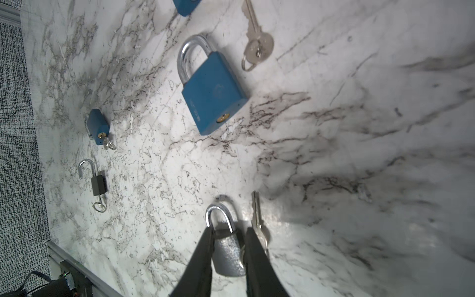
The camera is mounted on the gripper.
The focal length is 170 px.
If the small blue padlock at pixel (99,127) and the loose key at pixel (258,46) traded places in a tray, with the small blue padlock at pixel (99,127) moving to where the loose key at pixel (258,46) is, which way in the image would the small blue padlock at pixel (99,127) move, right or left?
Right.
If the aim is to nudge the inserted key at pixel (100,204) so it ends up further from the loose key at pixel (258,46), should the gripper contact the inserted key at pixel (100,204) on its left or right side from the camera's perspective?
Right.
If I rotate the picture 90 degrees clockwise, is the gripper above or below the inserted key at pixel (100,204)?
Below.
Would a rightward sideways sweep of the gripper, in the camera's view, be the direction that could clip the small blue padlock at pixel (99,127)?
No.
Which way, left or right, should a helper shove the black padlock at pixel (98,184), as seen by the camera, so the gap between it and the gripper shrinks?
Right.
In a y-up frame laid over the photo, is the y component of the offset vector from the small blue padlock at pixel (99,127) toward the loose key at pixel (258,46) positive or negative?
Positive.
